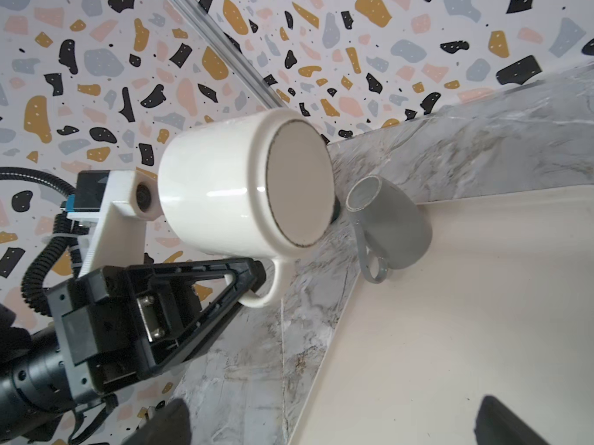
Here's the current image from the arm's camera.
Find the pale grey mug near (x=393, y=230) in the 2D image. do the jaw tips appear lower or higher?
The jaw tips are lower in the 2D image.
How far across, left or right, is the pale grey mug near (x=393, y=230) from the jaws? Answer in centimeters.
Maybe 6.7 cm right.
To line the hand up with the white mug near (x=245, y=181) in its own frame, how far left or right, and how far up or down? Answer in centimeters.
The gripper should go 4.4 cm left and 5.1 cm up.
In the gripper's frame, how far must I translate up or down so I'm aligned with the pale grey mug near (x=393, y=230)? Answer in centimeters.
Shift 5.0 cm down.
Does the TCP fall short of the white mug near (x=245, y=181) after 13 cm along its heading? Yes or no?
No
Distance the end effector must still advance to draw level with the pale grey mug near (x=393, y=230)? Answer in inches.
10.0 in along the approach axis.
